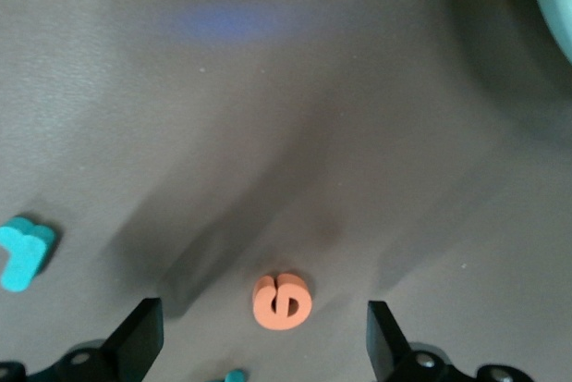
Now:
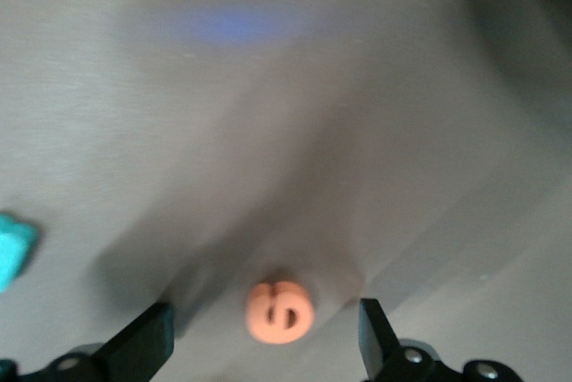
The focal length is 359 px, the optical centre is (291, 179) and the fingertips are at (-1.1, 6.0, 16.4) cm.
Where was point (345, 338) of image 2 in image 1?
[341, 323]
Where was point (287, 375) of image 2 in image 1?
[289, 358]
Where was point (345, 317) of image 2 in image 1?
[341, 303]
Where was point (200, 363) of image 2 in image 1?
[207, 349]
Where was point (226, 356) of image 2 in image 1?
[232, 342]
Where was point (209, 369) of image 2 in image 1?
[214, 354]
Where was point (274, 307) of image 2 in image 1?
[277, 297]
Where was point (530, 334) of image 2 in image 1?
[504, 315]
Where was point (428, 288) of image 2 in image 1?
[415, 276]
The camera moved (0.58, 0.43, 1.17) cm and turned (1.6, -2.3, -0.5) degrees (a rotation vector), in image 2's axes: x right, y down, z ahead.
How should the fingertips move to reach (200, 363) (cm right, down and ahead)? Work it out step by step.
Same point in image 1: (207, 349)
Lens distortion: small
Corrected for the turn = (207, 349) rotated by (-1.6, 2.3, 0.5) degrees = (220, 359)
Disparity in x = 220 - 200 = 20 px
Pixels from centre = 220 - 291 = -71 px
Depth = (focal length * move right - pixels from centre * move ahead) / disparity = (359 * 0.58 - (-71) * 1.17) / 20 = (208.22 - (-83.07)) / 20 = 291.29 / 20 = 14.6 cm
Right of the camera = (x - centre x) * depth / focal length = (200 - 291) * 14.6 / 359 = -3.7 cm
Down from the camera = (y - centre y) * depth / focal length = (363 - 179) * 14.6 / 359 = 7.5 cm
Offset = (right, down, depth) - fingertips = (-3.7, 7.5, 14.6) - (-1.1, 6.0, 16.4) = (-2.6, 1.5, -1.8) cm
Would the fingertips close on that exact spot? maybe
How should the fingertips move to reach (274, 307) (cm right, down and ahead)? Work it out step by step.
Same point in image 1: (277, 297)
Lens distortion: small
Corrected for the turn = (277, 297) rotated by (-1.6, 2.3, 0.5) degrees = (290, 308)
Disparity in x = 290 - 274 = 16 px
Pixels from centre = 290 - 291 = -1 px
Depth = (focal length * move right - pixels from centre * move ahead) / disparity = (359 * 0.58 - (-1) * 1.17) / 16 = (208.22 - (-1.17)) / 16 = 209.39 / 16 = 13.1 cm
Right of the camera = (x - centre x) * depth / focal length = (274 - 291) * 13.1 / 359 = -0.6 cm
Down from the camera = (y - centre y) * depth / focal length = (307 - 179) * 13.1 / 359 = 4.7 cm
Offset = (right, down, depth) - fingertips = (-0.6, 4.7, 13.1) - (-1.1, 6.0, 16.4) = (0.5, -1.3, -3.3) cm
Would the fingertips close on that exact spot? maybe
